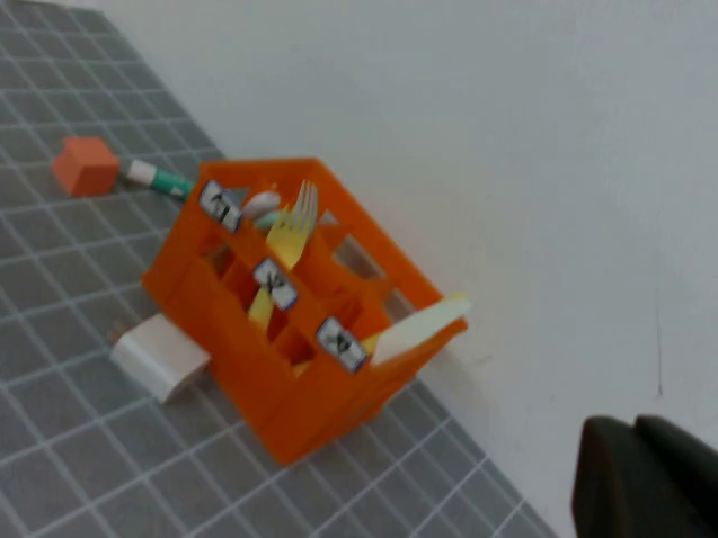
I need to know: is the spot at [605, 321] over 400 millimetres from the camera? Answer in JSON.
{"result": true}
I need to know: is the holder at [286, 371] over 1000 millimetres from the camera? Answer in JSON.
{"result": false}
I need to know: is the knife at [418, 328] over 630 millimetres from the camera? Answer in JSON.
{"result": false}
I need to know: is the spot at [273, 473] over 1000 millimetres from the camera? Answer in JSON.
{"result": false}
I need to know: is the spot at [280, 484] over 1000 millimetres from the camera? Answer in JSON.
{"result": false}
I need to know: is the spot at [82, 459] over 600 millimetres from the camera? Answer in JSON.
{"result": false}
